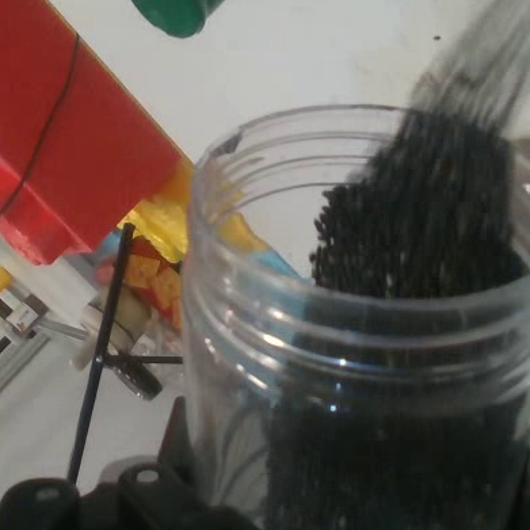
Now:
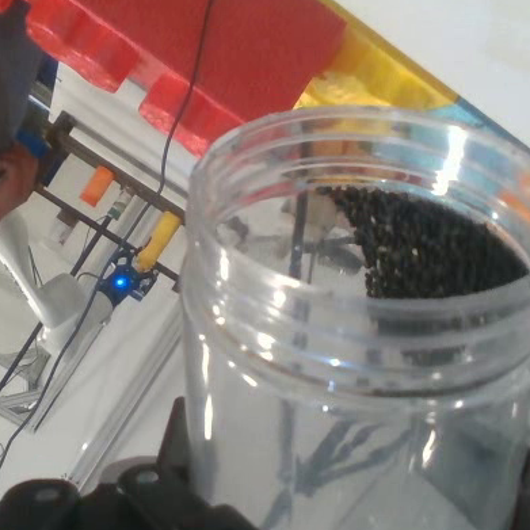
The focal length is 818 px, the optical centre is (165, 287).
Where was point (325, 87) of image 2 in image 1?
[153, 210]
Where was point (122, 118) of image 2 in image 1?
out of view
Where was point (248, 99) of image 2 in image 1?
[76, 207]
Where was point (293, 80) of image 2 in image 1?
[124, 197]
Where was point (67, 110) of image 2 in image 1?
out of view
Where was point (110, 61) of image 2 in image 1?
out of view
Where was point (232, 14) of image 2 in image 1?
[75, 123]
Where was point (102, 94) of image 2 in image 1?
out of view
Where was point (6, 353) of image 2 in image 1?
out of view
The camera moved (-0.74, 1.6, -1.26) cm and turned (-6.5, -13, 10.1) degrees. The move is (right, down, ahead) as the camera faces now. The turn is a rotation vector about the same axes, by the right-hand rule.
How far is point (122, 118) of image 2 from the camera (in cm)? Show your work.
Same point in image 1: out of view, so can't triangulate
Estimated depth ≈ 167.6 cm
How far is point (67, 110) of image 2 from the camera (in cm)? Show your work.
Same point in image 1: out of view, so can't triangulate
Estimated depth ≈ 199.6 cm
